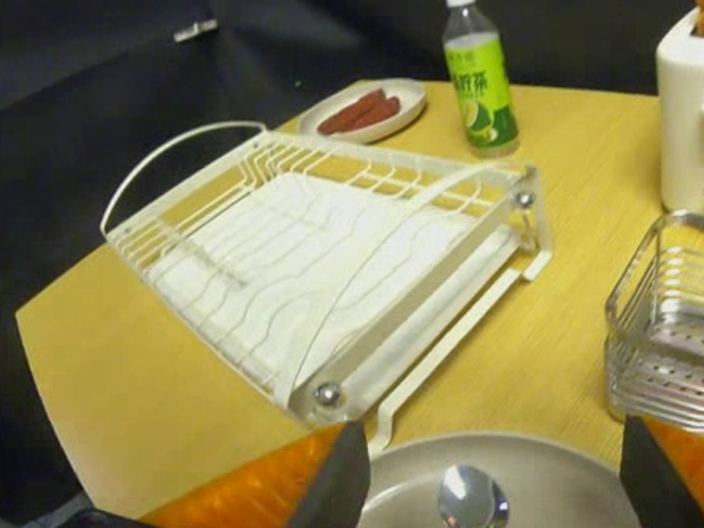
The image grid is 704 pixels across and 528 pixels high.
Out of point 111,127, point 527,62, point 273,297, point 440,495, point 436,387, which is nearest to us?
point 440,495

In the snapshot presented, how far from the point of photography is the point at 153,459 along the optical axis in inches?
14.39

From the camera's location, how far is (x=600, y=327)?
313 mm

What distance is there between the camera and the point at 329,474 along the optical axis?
12.1cm

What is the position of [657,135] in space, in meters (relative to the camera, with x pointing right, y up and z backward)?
(0.329, 0.162, -0.482)

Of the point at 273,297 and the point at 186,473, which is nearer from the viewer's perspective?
the point at 186,473

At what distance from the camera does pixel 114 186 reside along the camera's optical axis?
3.483 ft

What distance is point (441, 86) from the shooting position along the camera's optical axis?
808 millimetres

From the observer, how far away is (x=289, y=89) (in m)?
1.112

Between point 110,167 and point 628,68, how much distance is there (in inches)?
40.19

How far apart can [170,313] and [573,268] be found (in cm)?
39.7

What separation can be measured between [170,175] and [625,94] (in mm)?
937

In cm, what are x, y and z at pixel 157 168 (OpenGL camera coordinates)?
(-44.5, 22.6, -109.0)

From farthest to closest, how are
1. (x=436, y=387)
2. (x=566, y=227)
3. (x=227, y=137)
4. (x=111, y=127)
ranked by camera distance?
1. (x=227, y=137)
2. (x=111, y=127)
3. (x=566, y=227)
4. (x=436, y=387)

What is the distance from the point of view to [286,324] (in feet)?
1.368

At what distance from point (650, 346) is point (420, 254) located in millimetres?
258

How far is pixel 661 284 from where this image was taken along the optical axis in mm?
263

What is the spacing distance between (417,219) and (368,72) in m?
0.610

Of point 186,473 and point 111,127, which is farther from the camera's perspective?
point 111,127

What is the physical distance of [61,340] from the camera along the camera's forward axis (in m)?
0.562

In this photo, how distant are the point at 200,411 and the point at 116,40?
3.116ft

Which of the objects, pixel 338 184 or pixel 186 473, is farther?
pixel 338 184

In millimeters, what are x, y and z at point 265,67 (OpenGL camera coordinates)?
(-217, 491, -1085)
